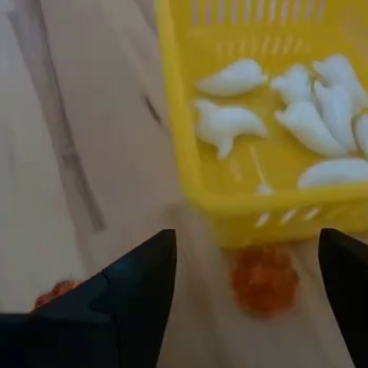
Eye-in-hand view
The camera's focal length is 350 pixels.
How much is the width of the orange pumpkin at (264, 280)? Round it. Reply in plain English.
The estimated width of the orange pumpkin at (264, 280) is 2 cm.
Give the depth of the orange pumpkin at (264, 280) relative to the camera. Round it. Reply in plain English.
The camera is separated from the orange pumpkin at (264, 280) by 12 cm.
